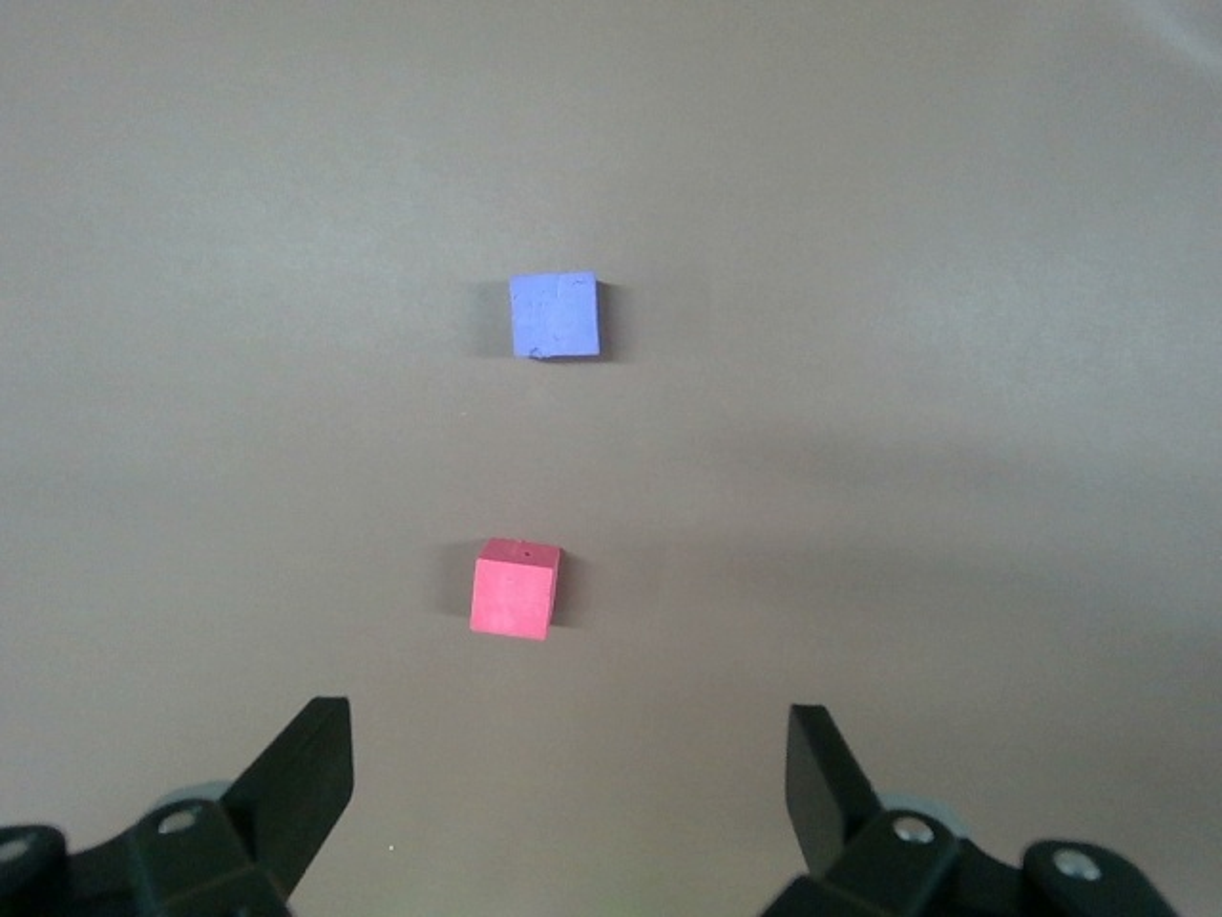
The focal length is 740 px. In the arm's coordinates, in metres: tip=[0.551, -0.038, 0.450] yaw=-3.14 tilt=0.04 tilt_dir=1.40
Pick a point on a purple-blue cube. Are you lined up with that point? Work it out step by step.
Purple-blue cube: at (554, 316)
Spot straight below the gripper: (608, 475)
Offset right in the picture ≈ -0.036 m
Offset up in the picture ≈ 0.125 m
Picture right, in the arm's axes = (cos(yaw), sin(yaw)) = (cos(-3.14), sin(-3.14)) = (-1.000, -0.002)
Picture up, in the arm's axes = (-sin(yaw), cos(yaw)) = (0.002, -1.000)
Move = offset right × picture right + offset up × picture up = -0.036 × (-1.000, -0.002) + 0.125 × (0.002, -1.000) = (0.036, -0.125) m
Goal = tip + move = (0.551, -0.038) + (0.036, -0.125) = (0.587, -0.163) m
Length of the move = √(0.036² + (-0.125)²) = 0.130 m
Lined up (within 0.02 m)? 0.130 ≥ 0.02, so no
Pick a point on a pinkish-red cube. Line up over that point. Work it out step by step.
Pinkish-red cube: at (516, 589)
Spot straight below the gripper: (608, 475)
Offset right in the picture ≈ -0.071 m
Offset up in the picture ≈ -0.081 m
Picture right, in the arm's axes = (cos(yaw), sin(yaw)) = (cos(-3.14), sin(-3.14)) = (-1.000, -0.002)
Picture up, in the arm's axes = (-sin(yaw), cos(yaw)) = (0.002, -1.000)
Move = offset right × picture right + offset up × picture up = -0.071 × (-1.000, -0.002) + (-0.081) × (0.002, -1.000) = (0.071, 0.081) m
Goal = tip + move = (0.551, -0.038) + (0.071, 0.081) = (0.622, 0.043) m
Length of the move = √(0.071² + 0.081²) = 0.108 m
Lined up before the move (within 0.02 m)? 0.108 ≥ 0.02, so no
